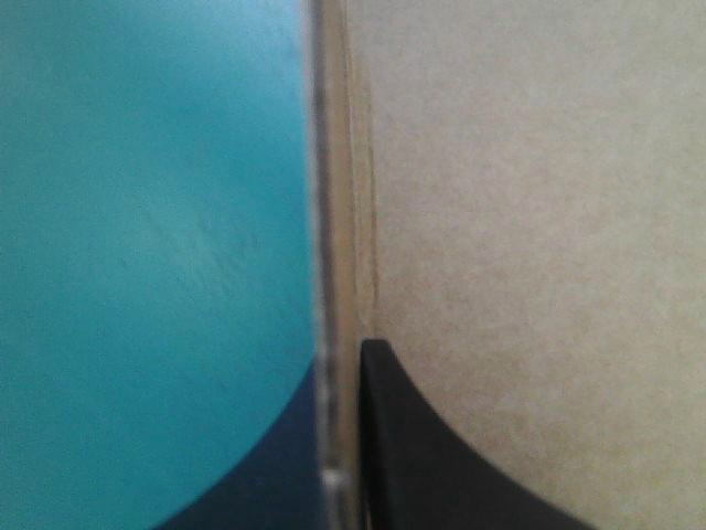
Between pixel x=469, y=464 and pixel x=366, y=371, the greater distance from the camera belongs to pixel x=366, y=371.
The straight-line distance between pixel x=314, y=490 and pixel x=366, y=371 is 3.5 centimeters.
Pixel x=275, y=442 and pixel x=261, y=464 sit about 0.6 centimeters from each other.
